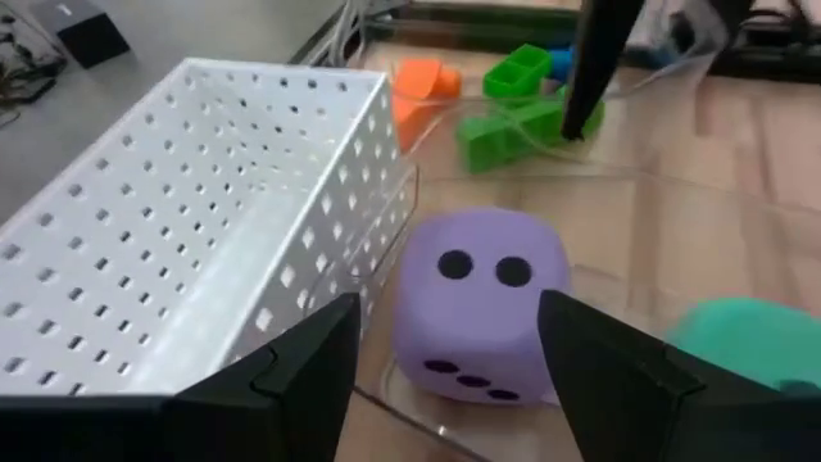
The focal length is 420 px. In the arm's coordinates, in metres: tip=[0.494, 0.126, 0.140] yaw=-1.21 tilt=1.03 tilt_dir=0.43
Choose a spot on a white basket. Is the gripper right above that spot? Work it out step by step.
White basket: pixel (194, 218)
Where the gripper would land: (463, 444)
Offset right in the picture ≈ -0.179 m
Offset up in the picture ≈ 0.139 m
Picture right, in the arm's axes = (cos(yaw), sin(yaw)) = (cos(-1.21), sin(-1.21)) = (0.353, -0.936)
Picture up, in the arm's axes = (-sin(yaw), cos(yaw)) = (0.936, 0.353)
Move = offset right × picture right + offset up × picture up = -0.179 × (0.353, -0.936) + 0.139 × (0.936, 0.353) = (0.067, 0.217) m
New position = tip + move = (0.494, 0.126) + (0.067, 0.217) = (0.561, 0.343) m
Distance to move = √(0.067² + 0.217²) = 0.227 m
Lined up (within 0.02 m)? 0.227 ≥ 0.02, so no
